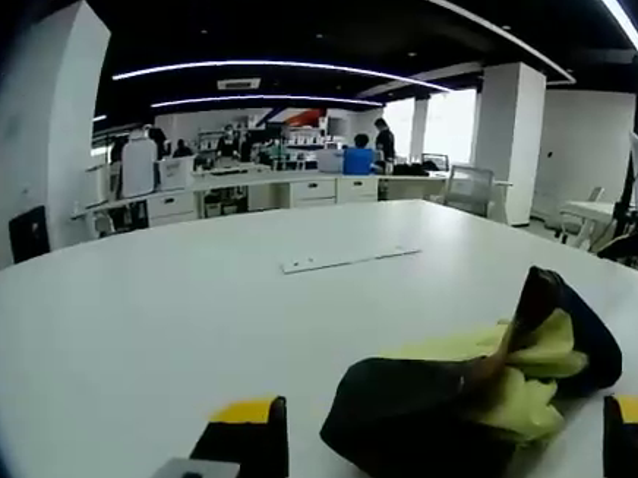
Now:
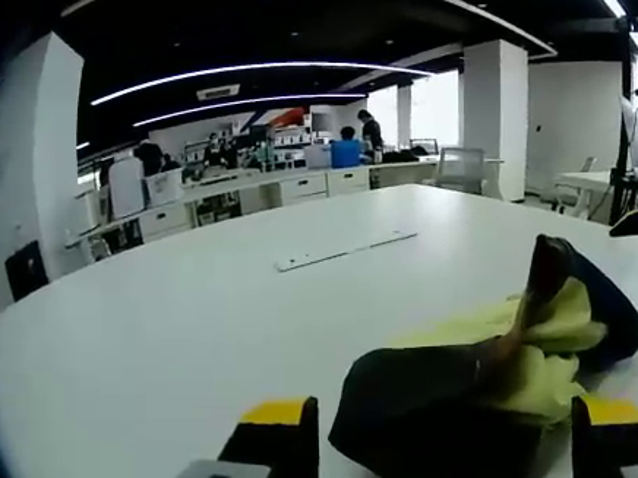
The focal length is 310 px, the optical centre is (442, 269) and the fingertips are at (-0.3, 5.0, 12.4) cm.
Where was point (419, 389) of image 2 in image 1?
[409, 398]
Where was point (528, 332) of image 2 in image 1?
[512, 356]
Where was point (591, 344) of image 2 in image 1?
[572, 372]
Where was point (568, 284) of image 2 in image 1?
[554, 314]
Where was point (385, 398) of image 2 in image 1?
[376, 402]
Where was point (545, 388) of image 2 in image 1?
[522, 408]
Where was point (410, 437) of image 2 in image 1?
[397, 441]
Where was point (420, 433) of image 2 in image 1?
[407, 438]
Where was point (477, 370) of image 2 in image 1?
[461, 385]
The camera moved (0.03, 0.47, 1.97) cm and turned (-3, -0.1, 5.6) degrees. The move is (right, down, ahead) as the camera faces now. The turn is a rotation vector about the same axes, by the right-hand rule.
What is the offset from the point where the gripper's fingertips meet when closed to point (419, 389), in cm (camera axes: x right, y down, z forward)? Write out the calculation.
Match in image 1: (409, 398)
Lens distortion: small
Corrected for the turn = (409, 398) rotated by (3, 0.1, -5.6) degrees = (422, 382)
Disparity in y = 382 − 389 = -7 px, too small to triangulate
Estimated depth ≈ 17.0 cm
Right of the camera ≈ -1.3 cm
Down from the camera ≈ 7.0 cm
From the fingertips = (right, down, depth) − fingertips = (-1.3, 7.0, 17.0) − (-0.3, 5.0, 12.4) = (-1.0, 2.0, 4.6) cm
Between the fingers? no
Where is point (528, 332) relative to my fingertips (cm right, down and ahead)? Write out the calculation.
Match in image 1: (512, 356)
Lens distortion: small
Corrected for the turn = (512, 356) rotated by (3, 0.1, -5.6) degrees = (519, 332)
Disparity in x = 519 − 528 = -9 px, too small to triangulate
Estimated depth ≈ 21.9 cm
Right of the camera ≈ 6.4 cm
Down from the camera ≈ 4.6 cm
From the fingertips = (right, down, depth) − fingertips = (6.4, 4.6, 21.9) − (-0.3, 5.0, 12.4) = (6.7, -0.4, 9.5) cm
Between the fingers? no
